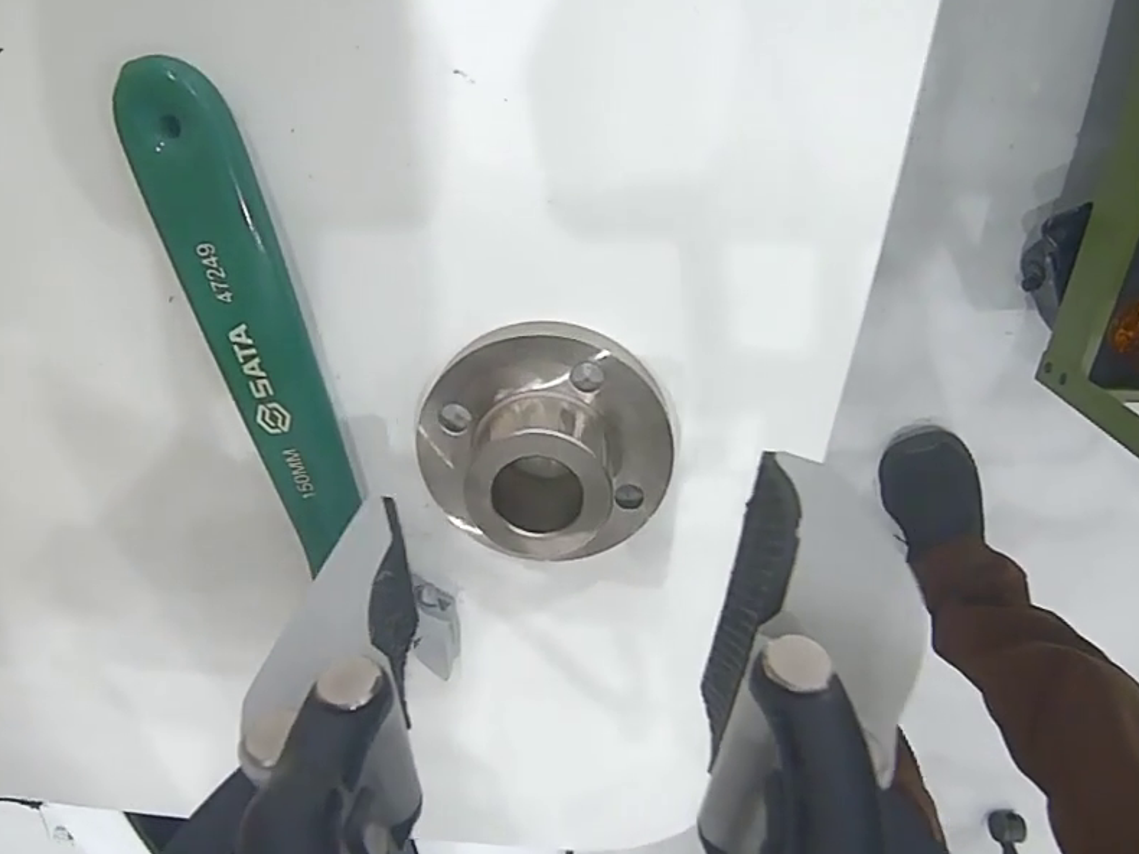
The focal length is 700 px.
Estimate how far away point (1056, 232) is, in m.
0.613
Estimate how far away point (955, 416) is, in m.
0.794
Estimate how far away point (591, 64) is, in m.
0.115
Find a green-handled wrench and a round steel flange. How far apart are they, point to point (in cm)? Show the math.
Green-handled wrench: at (234, 315), depth ≈ 13.6 cm
Round steel flange: at (547, 436), depth ≈ 13.8 cm
Offset in the image plane ≈ 6.6 cm
Depth offset = 13.8 − 13.6 = 0.2 cm
Total distance = √(offset in the image plane² + depth offset²) = √(6.6² + 0.2²) = 6.6 cm
